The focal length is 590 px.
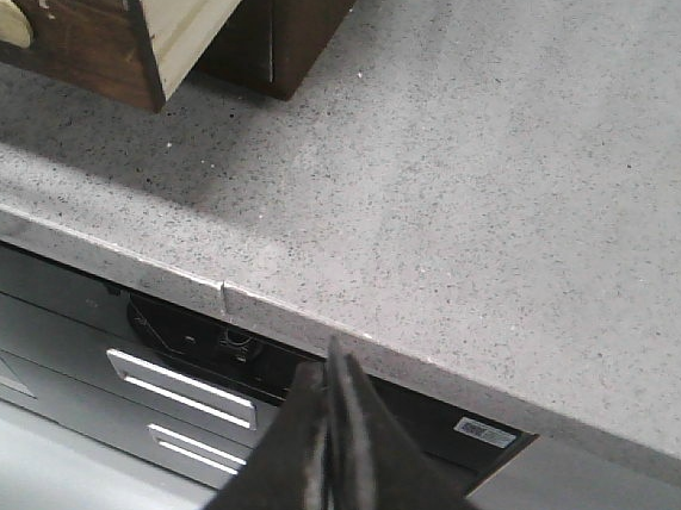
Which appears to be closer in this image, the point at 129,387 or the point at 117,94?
the point at 117,94

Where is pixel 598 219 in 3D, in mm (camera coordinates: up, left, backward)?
(25, -183, -427)

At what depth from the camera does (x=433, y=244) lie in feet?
1.312

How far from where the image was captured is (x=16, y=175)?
39.9 centimetres

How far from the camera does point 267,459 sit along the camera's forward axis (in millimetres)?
79

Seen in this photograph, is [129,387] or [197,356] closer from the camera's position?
[197,356]

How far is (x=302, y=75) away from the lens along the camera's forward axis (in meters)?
0.473

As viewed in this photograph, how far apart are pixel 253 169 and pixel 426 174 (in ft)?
0.417

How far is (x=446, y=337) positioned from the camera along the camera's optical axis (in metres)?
0.362

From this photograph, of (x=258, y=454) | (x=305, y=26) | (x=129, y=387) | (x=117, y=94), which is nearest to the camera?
(x=258, y=454)

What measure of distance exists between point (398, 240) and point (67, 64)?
8.83 inches

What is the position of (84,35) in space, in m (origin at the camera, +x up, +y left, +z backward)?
(0.100, 0.117, -0.265)

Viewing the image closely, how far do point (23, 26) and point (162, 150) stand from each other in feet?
0.514

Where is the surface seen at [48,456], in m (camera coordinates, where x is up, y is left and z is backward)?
(-0.377, 0.545, -1.094)

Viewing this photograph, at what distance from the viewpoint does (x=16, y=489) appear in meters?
1.061

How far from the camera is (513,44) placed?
1.746ft

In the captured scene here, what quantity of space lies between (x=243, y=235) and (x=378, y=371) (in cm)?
12.5

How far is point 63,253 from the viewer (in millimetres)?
409

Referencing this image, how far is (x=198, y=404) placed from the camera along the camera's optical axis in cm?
64.8

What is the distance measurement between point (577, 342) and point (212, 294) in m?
0.230

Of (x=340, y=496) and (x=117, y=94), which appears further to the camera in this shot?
(x=117, y=94)

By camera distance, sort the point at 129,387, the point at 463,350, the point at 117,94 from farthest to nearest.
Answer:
1. the point at 129,387
2. the point at 463,350
3. the point at 117,94

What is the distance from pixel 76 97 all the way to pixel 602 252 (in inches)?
15.76
